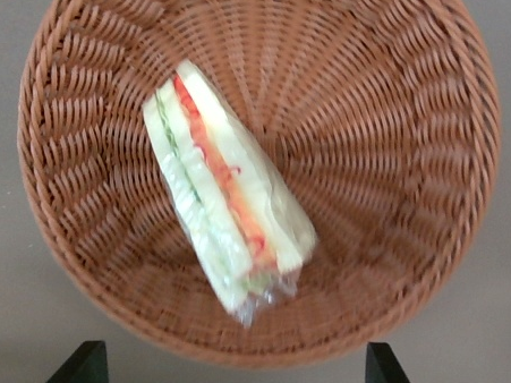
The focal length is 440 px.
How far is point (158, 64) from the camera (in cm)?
29.1
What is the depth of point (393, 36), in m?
0.276
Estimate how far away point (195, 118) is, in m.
0.250
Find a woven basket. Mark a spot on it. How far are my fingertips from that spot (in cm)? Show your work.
Where the fingertips would meet: at (240, 348), depth ≈ 16.3 cm
Woven basket: at (341, 48), depth ≈ 29.2 cm
Ahead = object depth - fingertip depth = 29.2 - 16.3 = 12.9 cm
Right of the fingertips ≈ 5.8 cm
Down from the fingertips ≈ -15.8 cm
Total distance = √(ahead² + right² + down²) = √(12.9² + 5.8² + (-15.8)²) = 21.2 cm
